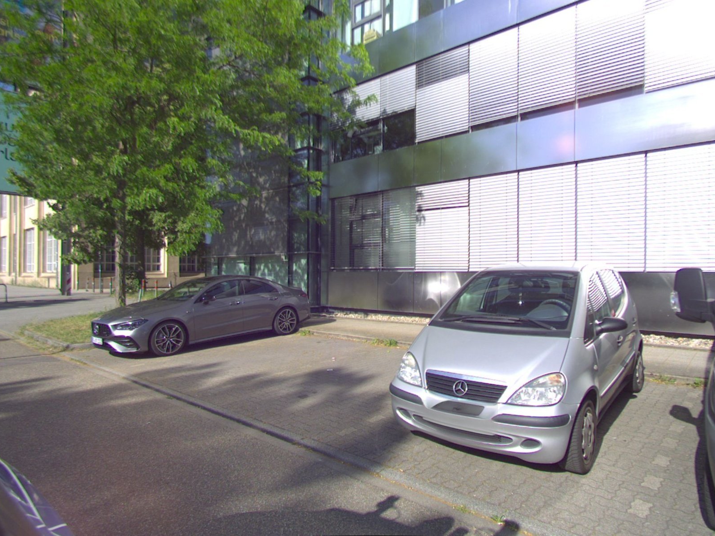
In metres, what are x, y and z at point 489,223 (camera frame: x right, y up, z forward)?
(3.12, 1.04, 10.45)

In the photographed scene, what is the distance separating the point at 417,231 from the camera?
11.9m

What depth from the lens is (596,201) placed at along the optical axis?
28.9 feet

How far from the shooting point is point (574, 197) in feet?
29.9

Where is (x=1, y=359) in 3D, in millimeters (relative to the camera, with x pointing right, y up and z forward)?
(-6440, -1614, 8322)

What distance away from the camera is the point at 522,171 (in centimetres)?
990

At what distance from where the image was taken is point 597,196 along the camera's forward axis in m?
8.84

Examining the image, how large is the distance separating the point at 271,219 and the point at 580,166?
9553mm

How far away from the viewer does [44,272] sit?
35.1 metres

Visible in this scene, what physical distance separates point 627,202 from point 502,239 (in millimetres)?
2626

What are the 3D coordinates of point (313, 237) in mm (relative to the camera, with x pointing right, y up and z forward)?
(-1430, 951, 14415)

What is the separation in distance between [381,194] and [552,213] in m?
4.94

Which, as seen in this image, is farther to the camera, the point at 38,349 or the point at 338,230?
the point at 338,230

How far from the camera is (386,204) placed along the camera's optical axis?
1288 cm

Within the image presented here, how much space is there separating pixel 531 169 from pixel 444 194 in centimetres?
224

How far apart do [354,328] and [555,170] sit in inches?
221

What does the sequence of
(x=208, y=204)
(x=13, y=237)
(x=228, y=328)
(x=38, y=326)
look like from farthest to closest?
(x=13, y=237), (x=38, y=326), (x=208, y=204), (x=228, y=328)

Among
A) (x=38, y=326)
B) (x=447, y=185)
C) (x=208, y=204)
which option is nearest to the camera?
(x=208, y=204)

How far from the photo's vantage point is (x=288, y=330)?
1037 cm

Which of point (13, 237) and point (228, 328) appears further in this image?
point (13, 237)

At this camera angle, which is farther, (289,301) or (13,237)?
(13,237)

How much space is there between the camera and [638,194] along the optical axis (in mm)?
8340

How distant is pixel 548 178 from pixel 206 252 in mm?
27180
